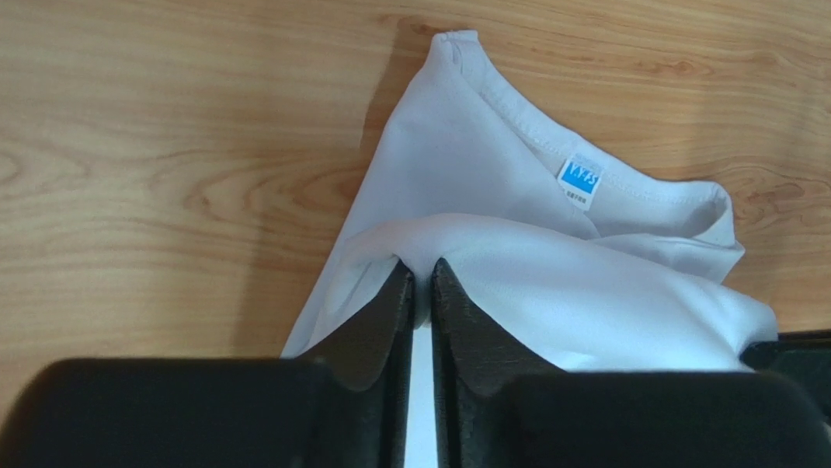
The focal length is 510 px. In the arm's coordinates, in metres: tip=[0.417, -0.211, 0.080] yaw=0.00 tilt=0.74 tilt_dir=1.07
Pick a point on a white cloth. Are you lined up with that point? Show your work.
White cloth: pixel (589, 249)
Going straight down, the gripper lands at: (367, 221)
Offset right in the picture: about 0.090 m
Offset up in the picture: about -0.015 m
Picture right, in the arm's axes = (cos(yaw), sin(yaw)) = (cos(0.00), sin(0.00)) = (1.000, 0.000)
Picture up, in the arm's axes = (-sin(yaw), cos(yaw)) = (0.000, 1.000)
Move = offset right * picture right + offset up * picture up = 0.090 * (1.000, 0.000) + (-0.015) * (0.000, 1.000) = (0.090, -0.015) m
Target = tip + move = (0.417, -0.211) + (0.090, -0.015) = (0.507, -0.226) m
Distance to move = sqrt(0.090^2 + (-0.015)^2) = 0.091 m
Lined up (within 0.02 m)? 0.091 >= 0.02, so no
